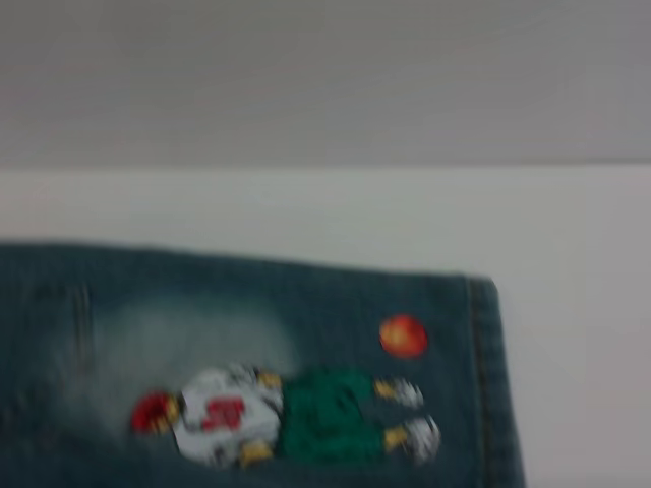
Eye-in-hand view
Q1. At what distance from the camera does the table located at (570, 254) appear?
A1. roughly 40.6 centimetres

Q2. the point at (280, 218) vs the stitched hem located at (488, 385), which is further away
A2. the point at (280, 218)

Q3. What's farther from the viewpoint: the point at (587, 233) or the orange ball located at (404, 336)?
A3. the point at (587, 233)

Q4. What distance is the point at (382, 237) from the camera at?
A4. roughly 43.2 centimetres

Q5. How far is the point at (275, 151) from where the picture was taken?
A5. roughly 48.8 centimetres

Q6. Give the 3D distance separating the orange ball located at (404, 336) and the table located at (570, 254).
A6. roughly 13.0 centimetres

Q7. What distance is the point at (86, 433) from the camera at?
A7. roughly 33.6 centimetres

